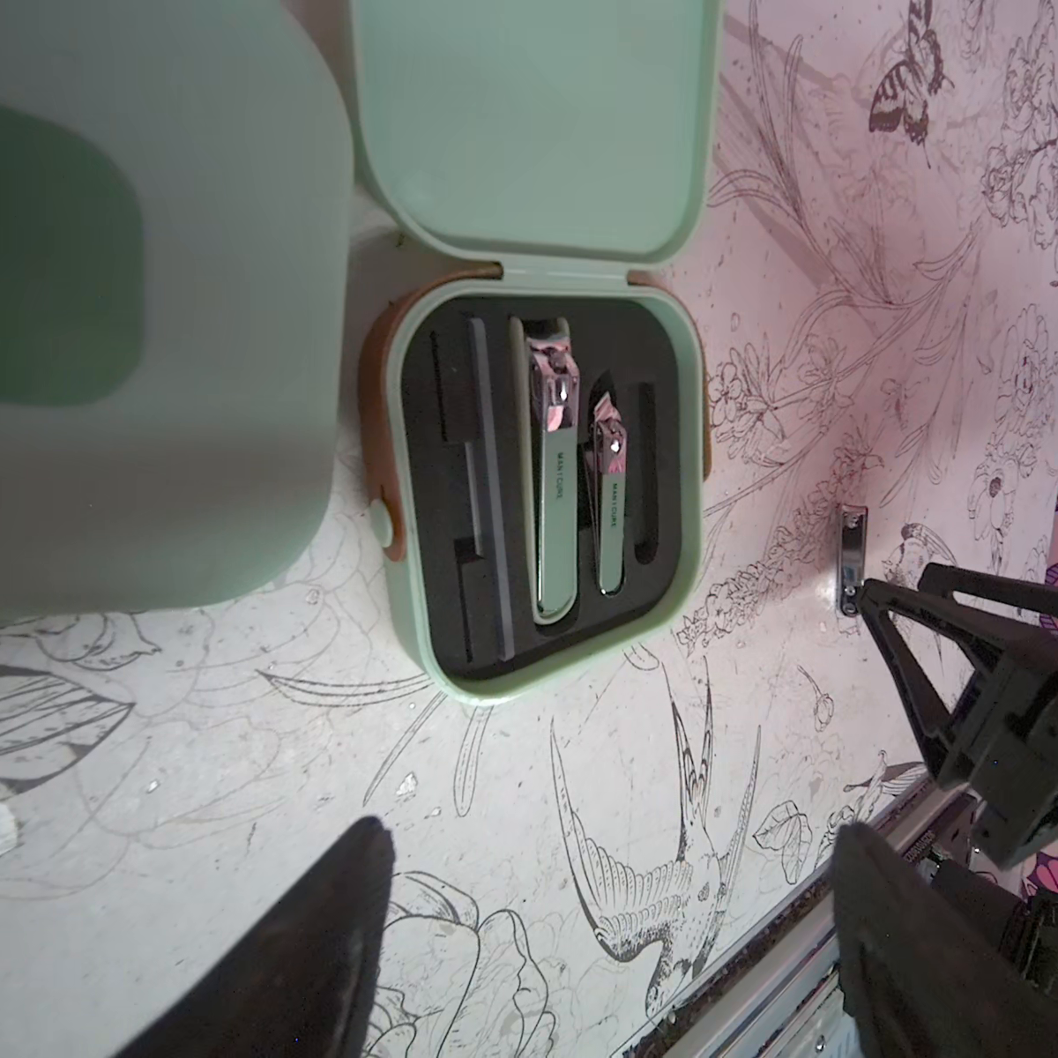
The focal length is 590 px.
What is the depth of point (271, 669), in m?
0.148
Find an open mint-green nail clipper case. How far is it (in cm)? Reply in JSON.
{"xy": [551, 496], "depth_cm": 17.3}
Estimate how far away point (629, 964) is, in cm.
25.4
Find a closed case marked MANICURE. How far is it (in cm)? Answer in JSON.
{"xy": [26, 322], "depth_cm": 9.3}
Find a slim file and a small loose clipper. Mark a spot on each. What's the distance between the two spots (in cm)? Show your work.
Slim file: at (488, 475), depth ≈ 16.1 cm
Small loose clipper: at (853, 547), depth ≈ 30.5 cm
Gap in the image plane ≈ 15.9 cm
Depth gap = 30.5 − 16.1 = 14.4 cm
Distance = √(gap in the image plane² + depth gap²) = √(15.9² + 14.4²) = 21.5 cm
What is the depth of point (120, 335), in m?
0.100
